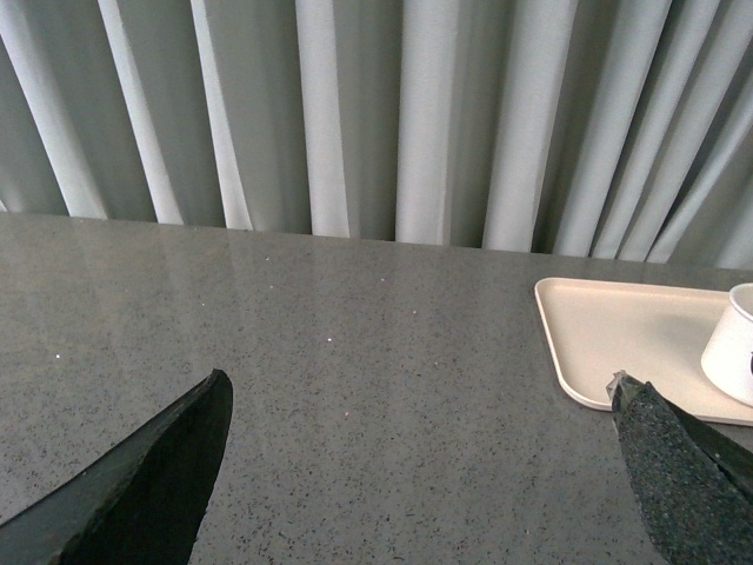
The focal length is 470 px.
**Question:** How far should the hand move laterally to line up with the mug at (727, 356)?
**Answer:** right 30.0 cm

**Question:** Approach-axis distance from fingertips to the mug at (727, 356), please.
**Answer:** 24.5 cm

